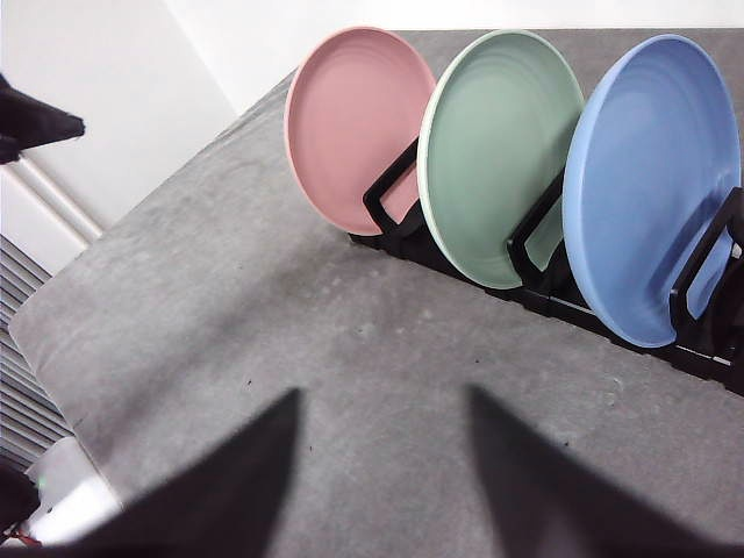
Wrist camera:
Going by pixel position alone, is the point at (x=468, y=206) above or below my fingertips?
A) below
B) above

B)

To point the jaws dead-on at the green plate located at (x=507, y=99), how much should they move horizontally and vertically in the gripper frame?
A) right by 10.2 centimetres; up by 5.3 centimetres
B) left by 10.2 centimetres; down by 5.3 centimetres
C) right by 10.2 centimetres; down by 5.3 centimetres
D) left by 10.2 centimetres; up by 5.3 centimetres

A)

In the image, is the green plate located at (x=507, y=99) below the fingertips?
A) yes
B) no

B)

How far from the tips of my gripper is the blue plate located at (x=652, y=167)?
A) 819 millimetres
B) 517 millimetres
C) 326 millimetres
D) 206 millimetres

C)

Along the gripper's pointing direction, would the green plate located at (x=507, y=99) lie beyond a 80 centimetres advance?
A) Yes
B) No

B)

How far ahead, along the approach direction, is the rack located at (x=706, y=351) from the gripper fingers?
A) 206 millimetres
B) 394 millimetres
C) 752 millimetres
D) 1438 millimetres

A)

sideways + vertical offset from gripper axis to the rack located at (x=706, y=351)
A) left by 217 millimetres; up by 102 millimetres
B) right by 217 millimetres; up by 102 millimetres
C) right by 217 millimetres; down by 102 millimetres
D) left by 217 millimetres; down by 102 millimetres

C)

